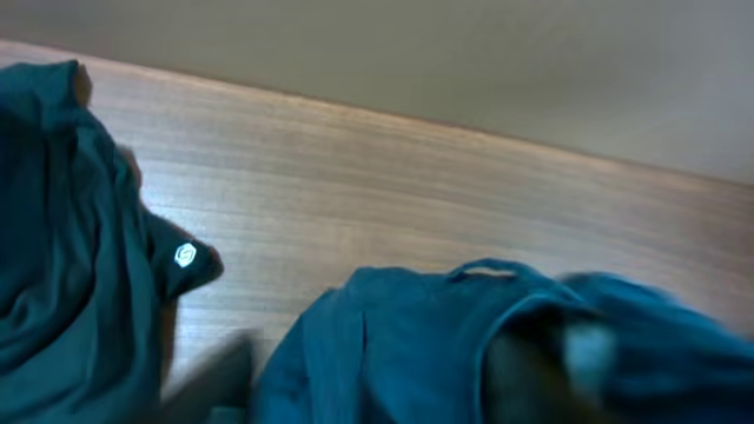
Which image direction, right or left, takes a centred tool toward the small white label located at (186,251)?
a) left b) right
a
Viewed in portrait after an anticlockwise quarter-turn, does the cloth located at (100,263) lie toward the top or bottom?
a) top b) bottom
b
Which side of the image, right or left, is farther from the small white label located at (186,251)?
a) left b) right
b
